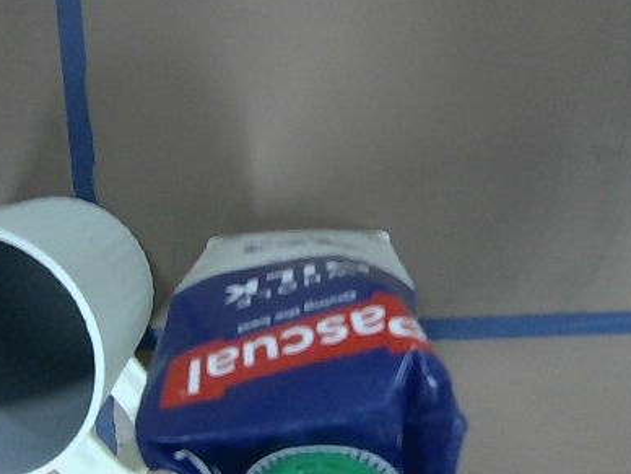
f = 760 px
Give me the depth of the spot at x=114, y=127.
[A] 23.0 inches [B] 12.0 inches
B
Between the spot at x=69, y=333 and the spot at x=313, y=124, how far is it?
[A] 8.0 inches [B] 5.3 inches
B
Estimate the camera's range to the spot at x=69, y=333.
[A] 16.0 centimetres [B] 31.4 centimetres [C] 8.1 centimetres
B
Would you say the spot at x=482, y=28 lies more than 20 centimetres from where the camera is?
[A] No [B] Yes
B
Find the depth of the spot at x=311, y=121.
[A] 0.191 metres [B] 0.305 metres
B
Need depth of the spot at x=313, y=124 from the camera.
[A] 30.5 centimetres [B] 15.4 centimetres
A
